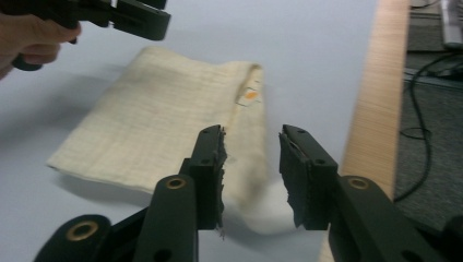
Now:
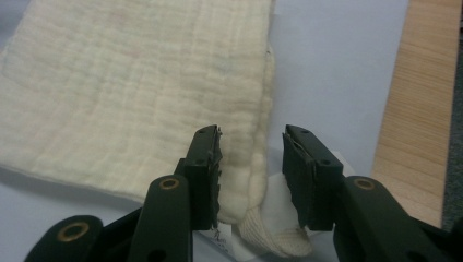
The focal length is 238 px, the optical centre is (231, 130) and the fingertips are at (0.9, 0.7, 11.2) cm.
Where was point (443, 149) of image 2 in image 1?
[391, 175]
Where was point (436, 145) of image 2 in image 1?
[386, 172]
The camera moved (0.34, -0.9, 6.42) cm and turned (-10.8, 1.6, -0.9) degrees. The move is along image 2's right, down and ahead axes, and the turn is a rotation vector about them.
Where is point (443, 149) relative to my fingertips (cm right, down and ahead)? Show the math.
In image 1: (391, 175)
Lens distortion: small
With the camera's turn undone = (391, 175) rotated by (10.8, -1.6, 0.9) degrees = (378, 132)
Shift in x = 378 − 443 = -65 px
Pixels from centre = 378 − 231 = 147 px
Depth = (focal length × move right − pixels from centre × move ahead) / shift = (238 × 0.34 − 147 × 6.42) / (-65) = (80.92 − 943.74) / (-65) = -862.82 / (-65) = 13.3 cm
Right of the camera ≈ 12.0 cm
Down from the camera ≈ 1.0 cm
From the fingertips = (right, down, depth) − fingertips = (12.0, 1.0, 13.3) − (0.9, 0.7, 11.2) = (11.1, 0.3, 2.1) cm
Would the fingertips close on that exact spot? no
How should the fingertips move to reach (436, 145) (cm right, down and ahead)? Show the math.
In image 1: (386, 172)
Lens distortion: small
With the camera's turn undone = (386, 172) rotated by (10.8, -1.6, 0.9) degrees = (374, 129)
Shift in x = 374 − 436 = -62 px
Pixels from centre = 374 − 231 = 143 px
Depth = (focal length × move right − pixels from centre × move ahead) / shift = (238 × 0.34 − 143 × 6.42) / (-62) = (80.92 − 918.06) / (-62) = -837.14 / (-62) = 13.5 cm
Right of the camera ≈ 11.8 cm
Down from the camera ≈ 0.9 cm
From the fingertips = (right, down, depth) − fingertips = (11.8, 0.9, 13.5) − (0.9, 0.7, 11.2) = (10.9, 0.2, 2.3) cm
Would the fingertips close on that exact spot? no
